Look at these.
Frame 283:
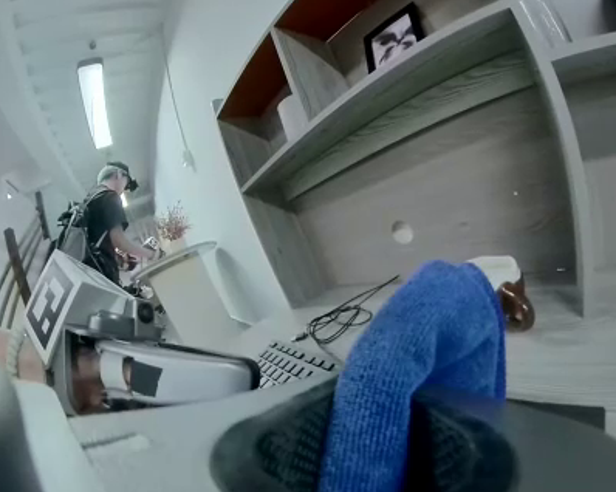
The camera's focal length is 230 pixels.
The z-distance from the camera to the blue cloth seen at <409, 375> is 68 mm.
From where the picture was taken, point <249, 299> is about 1550 mm away.
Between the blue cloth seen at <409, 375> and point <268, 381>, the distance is 307 mm.
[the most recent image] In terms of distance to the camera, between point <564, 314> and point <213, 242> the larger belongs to point <213, 242>.
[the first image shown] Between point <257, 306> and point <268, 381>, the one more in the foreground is point <268, 381>.
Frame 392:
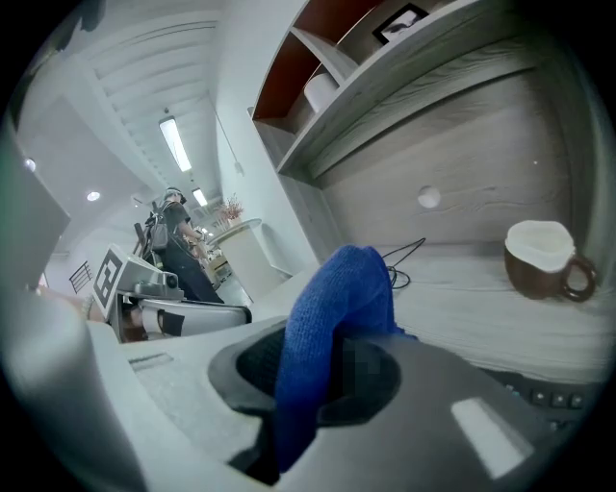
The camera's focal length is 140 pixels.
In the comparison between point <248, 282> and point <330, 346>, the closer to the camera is point <330, 346>.
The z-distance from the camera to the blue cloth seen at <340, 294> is 82 mm.
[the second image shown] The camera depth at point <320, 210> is 489 mm.
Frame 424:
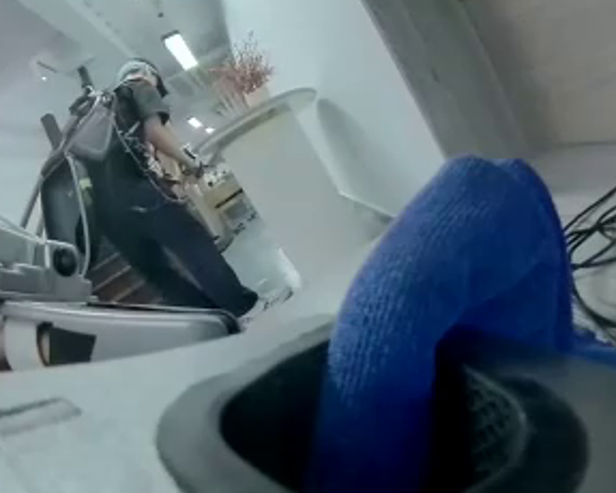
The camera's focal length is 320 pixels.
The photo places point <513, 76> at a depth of 314 mm.
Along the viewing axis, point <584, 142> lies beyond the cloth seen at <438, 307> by 203 mm.
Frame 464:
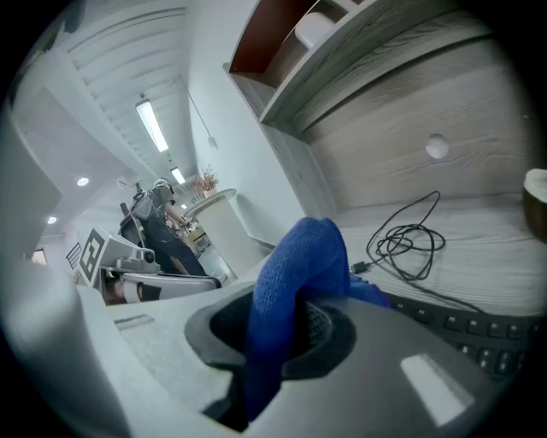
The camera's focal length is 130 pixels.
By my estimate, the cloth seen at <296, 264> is 81 mm from the camera.
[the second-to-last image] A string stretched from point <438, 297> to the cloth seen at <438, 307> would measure 3 mm.
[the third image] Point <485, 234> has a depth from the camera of 83 mm.
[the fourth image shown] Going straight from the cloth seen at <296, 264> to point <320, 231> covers 34 mm.
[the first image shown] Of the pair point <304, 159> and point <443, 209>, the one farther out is point <304, 159>.
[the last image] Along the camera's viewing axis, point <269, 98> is 306 mm out.
